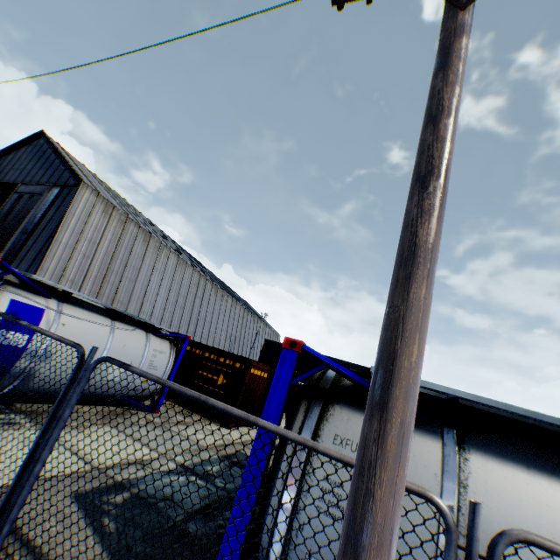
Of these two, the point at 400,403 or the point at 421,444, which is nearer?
the point at 400,403

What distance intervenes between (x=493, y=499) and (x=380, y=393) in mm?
2170

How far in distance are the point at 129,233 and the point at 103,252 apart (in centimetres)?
315

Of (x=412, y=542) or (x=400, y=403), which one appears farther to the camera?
(x=412, y=542)

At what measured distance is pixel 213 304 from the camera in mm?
37000

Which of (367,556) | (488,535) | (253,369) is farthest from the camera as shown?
(253,369)

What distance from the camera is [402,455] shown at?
46.3 inches

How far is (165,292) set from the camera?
28.6m

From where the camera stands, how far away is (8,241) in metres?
20.9

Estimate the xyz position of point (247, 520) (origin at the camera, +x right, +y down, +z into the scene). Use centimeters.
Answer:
(-32, 234, 272)

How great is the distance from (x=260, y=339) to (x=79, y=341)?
4473 cm

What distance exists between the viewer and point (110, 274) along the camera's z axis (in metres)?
22.7

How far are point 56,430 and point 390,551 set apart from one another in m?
3.37

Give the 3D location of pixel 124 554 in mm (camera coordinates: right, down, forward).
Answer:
(-1932, 3412, 3482)

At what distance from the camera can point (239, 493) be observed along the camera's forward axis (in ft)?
9.31

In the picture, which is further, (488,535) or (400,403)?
(488,535)

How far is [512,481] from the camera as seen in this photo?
7.93ft

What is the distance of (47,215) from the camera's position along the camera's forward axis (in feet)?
68.9

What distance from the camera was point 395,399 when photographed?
1242 millimetres

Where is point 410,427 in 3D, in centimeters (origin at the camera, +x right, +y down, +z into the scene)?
(57, 65, 123)

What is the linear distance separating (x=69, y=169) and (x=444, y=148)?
96.1 ft

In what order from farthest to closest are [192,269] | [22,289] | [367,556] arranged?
[192,269]
[22,289]
[367,556]

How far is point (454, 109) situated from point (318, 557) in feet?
12.2
